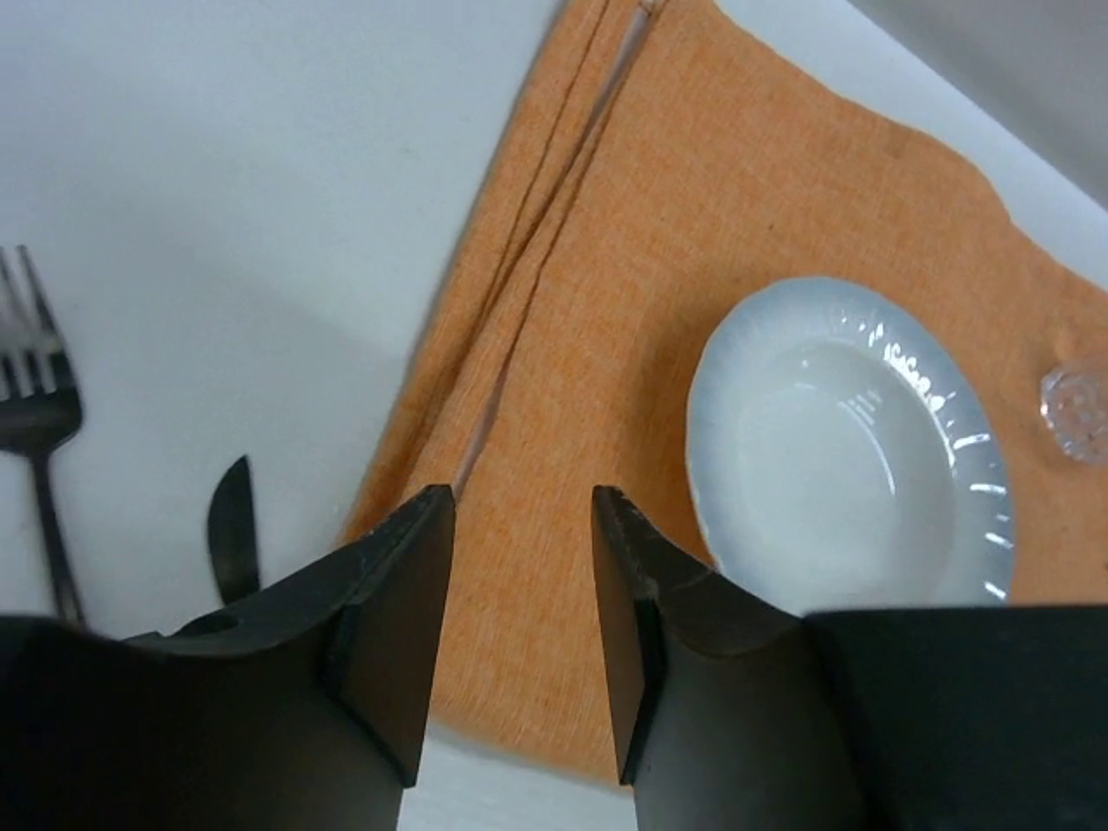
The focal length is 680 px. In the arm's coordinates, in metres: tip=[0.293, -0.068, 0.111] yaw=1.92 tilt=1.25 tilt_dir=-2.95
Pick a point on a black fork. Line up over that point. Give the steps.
Black fork: pixel (40, 399)
Going straight down, the gripper lands at: (422, 557)
Offset right in the picture ≈ -0.122 m
Offset up in the picture ≈ 0.042 m
Picture right, in the arm's axes = (cos(yaw), sin(yaw)) = (cos(1.92), sin(1.92)) = (-0.342, 0.940)
Picture up, in the arm's axes = (-sin(yaw), cos(yaw)) = (-0.940, -0.342)
Move = offset right · picture right + offset up · picture up = -0.122 · (-0.342, 0.940) + 0.042 · (-0.940, -0.342) = (0.002, -0.129) m
New position = tip + move = (0.293, -0.068) + (0.002, -0.129) = (0.295, -0.197) m
Length of the move = √(0.002² + (-0.129)²) = 0.129 m
Lined up already (within 0.02 m)? 0.129 ≥ 0.02, so no
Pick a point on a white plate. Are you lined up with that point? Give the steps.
White plate: pixel (849, 480)
Going straight down, the gripper lands at: (422, 557)
Offset right in the picture ≈ 0.197 m
Offset up in the picture ≈ 0.044 m
Picture right, in the arm's axes = (cos(yaw), sin(yaw)) = (cos(1.92), sin(1.92)) = (-0.342, 0.940)
Picture up, in the arm's axes = (-sin(yaw), cos(yaw)) = (-0.940, -0.342)
Move = offset right · picture right + offset up · picture up = 0.197 · (-0.342, 0.940) + 0.044 · (-0.940, -0.342) = (-0.109, 0.170) m
New position = tip + move = (0.293, -0.068) + (-0.109, 0.170) = (0.184, 0.102) m
Length of the move = √((-0.109)² + 0.170²) = 0.202 m
Lined up (within 0.02 m)? 0.202 ≥ 0.02, so no
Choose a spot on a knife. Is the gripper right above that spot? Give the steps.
Knife: pixel (232, 535)
Going straight down, the gripper lands at: (422, 557)
Offset right in the picture ≈ -0.062 m
Offset up in the picture ≈ 0.005 m
Picture right, in the arm's axes = (cos(yaw), sin(yaw)) = (cos(1.92), sin(1.92)) = (-0.342, 0.940)
Picture up, in the arm's axes = (-sin(yaw), cos(yaw)) = (-0.940, -0.342)
Move = offset right · picture right + offset up · picture up = -0.062 · (-0.342, 0.940) + 0.005 · (-0.940, -0.342) = (0.017, -0.060) m
New position = tip + move = (0.293, -0.068) + (0.017, -0.060) = (0.310, -0.128) m
Length of the move = √(0.017² + (-0.060)²) = 0.062 m
Lined up (within 0.02 m)? 0.062 ≥ 0.02, so no
